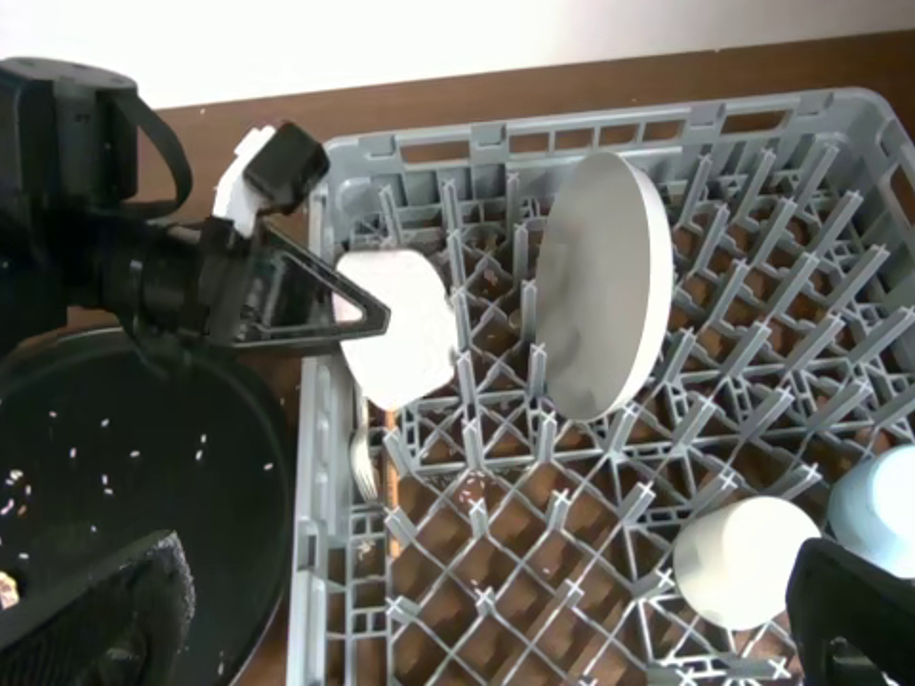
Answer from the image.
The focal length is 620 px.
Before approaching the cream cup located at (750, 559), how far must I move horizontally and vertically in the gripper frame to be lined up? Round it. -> Right: 16 centimetres; down: 19 centimetres.
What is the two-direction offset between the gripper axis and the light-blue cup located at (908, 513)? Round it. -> Right: 24 centimetres; down: 16 centimetres.
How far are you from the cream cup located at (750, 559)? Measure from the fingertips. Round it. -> Approximately 32 centimetres.
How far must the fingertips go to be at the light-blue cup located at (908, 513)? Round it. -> Approximately 35 centimetres.
